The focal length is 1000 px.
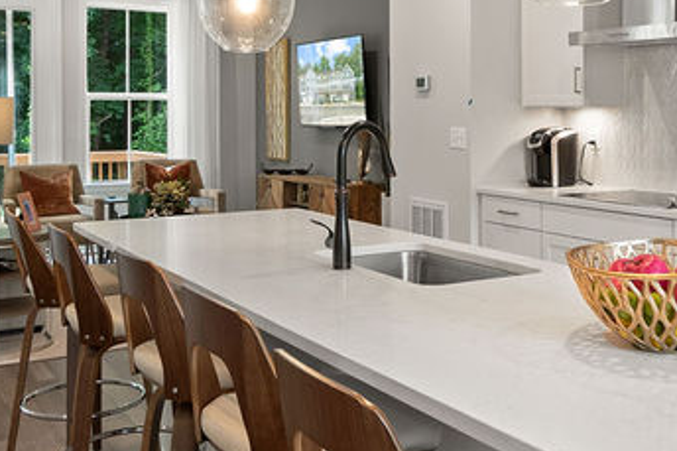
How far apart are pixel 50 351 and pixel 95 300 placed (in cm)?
308

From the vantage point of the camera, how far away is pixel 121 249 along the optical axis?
127 inches

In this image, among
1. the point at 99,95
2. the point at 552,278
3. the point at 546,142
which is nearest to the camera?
the point at 552,278

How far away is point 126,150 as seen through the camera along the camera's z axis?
9314 mm

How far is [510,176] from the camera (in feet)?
17.2

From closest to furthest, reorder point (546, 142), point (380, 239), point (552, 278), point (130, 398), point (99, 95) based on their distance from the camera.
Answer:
1. point (552, 278)
2. point (380, 239)
3. point (130, 398)
4. point (546, 142)
5. point (99, 95)

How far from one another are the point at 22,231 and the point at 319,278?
1.31m

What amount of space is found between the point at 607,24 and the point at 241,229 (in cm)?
215

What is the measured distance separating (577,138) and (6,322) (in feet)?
10.8

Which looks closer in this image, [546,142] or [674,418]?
[674,418]

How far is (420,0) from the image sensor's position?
5570 millimetres

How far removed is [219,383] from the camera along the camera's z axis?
218cm

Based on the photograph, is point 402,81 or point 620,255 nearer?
point 620,255

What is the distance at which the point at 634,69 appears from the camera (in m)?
4.94

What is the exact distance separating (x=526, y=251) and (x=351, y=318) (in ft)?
9.56

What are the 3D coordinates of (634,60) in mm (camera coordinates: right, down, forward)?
(1507, -842, 4939)

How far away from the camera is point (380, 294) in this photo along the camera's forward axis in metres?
2.27

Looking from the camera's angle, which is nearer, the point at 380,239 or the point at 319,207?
the point at 380,239

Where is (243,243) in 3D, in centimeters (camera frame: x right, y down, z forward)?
(-30, 6, 328)

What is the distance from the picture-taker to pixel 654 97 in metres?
4.82

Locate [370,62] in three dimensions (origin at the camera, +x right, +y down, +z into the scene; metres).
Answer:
(0.25, -1.22, 7.44)

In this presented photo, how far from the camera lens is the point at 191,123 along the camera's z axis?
9480 mm

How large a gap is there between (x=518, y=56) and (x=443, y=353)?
12.6 ft
